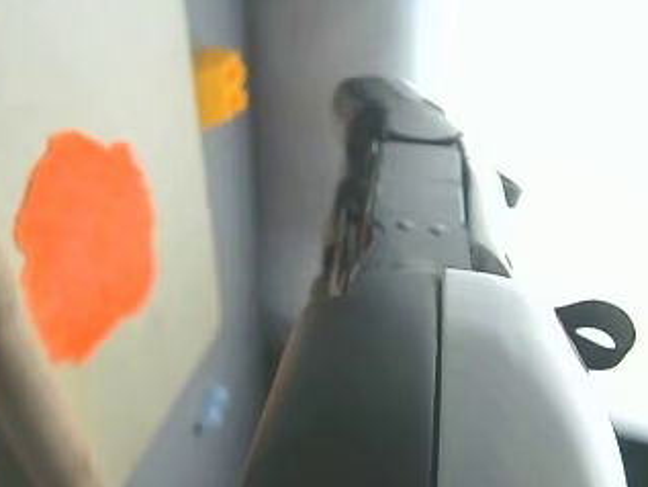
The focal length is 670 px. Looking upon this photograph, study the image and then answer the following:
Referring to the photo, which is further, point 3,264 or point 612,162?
point 612,162

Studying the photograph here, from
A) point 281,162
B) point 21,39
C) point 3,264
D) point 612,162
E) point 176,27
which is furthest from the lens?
point 281,162

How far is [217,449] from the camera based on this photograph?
0.541 metres

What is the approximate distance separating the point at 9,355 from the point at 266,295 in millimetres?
365

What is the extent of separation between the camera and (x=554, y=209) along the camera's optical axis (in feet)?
1.504

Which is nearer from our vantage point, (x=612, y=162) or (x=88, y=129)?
(x=88, y=129)

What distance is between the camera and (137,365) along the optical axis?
13.83 inches

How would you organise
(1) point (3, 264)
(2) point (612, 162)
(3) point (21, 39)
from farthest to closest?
(2) point (612, 162) → (3) point (21, 39) → (1) point (3, 264)

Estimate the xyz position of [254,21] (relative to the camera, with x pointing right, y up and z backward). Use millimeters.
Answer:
(-43, 134, -423)

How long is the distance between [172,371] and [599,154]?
29.9cm

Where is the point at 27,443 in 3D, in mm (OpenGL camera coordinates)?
(-110, -74, -237)

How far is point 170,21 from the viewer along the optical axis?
0.319 metres

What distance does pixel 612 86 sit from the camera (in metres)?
0.401

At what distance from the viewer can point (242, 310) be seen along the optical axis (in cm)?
52.7

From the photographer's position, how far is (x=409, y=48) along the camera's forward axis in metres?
0.408

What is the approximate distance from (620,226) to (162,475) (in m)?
0.355

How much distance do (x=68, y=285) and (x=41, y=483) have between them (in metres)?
0.082

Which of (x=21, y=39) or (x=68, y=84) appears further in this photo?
(x=68, y=84)

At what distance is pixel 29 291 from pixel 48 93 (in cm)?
7.4

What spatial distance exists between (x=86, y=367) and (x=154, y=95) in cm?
13.0

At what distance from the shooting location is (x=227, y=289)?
0.488 meters

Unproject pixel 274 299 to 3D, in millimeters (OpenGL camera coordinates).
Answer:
(-42, -49, -572)

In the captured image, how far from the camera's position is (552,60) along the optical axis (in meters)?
0.402
